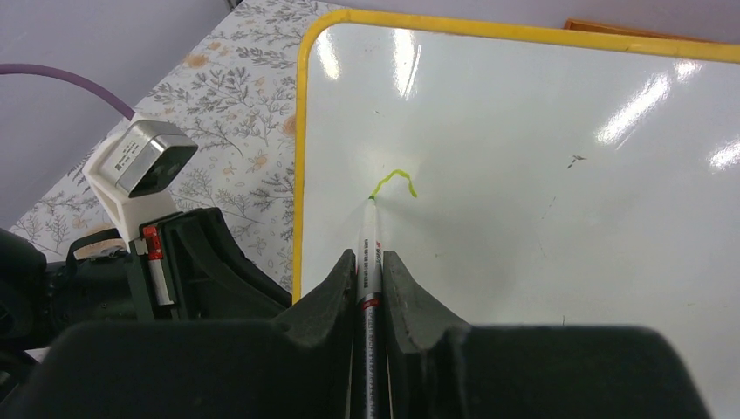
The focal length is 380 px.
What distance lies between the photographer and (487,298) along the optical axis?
199 millimetres

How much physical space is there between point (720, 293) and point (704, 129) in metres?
0.073

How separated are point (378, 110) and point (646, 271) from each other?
14.2 cm

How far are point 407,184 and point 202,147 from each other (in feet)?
1.222

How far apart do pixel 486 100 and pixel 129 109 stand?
0.782ft

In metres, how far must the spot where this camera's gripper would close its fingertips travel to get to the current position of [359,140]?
0.068

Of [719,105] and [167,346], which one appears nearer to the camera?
[167,346]

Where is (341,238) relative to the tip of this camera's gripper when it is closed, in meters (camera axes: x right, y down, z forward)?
(-0.017, -0.004, 0.067)

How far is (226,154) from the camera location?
0.463 m

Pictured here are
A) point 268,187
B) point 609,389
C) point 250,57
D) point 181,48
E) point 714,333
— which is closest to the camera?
point 609,389

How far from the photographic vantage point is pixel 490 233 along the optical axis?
0.607ft

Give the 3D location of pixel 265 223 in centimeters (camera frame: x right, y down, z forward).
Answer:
(-11.7, 1.1, 40.7)

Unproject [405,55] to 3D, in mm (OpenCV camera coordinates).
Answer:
(14, -70, 166)

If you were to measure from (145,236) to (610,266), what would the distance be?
0.248 m

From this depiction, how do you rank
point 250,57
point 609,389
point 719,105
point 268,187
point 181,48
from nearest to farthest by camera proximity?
point 609,389
point 719,105
point 268,187
point 250,57
point 181,48

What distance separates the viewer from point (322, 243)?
222mm

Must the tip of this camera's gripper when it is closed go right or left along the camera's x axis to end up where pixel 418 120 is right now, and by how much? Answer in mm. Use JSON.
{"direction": "right", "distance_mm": 22}

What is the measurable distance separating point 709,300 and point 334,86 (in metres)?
0.194

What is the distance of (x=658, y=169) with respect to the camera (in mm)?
150

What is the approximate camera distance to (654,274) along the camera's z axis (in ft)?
0.545

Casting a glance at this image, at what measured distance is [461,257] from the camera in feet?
0.641

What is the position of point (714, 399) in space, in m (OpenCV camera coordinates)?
(0.163, 0.089, 0.179)

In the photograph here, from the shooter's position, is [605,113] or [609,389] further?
[605,113]

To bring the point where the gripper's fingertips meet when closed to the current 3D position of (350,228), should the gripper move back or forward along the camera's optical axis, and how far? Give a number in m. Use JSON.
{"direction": "forward", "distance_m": 0.062}

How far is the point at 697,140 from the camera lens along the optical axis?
142mm

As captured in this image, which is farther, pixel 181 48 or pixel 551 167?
pixel 181 48

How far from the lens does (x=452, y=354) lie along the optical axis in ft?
0.119
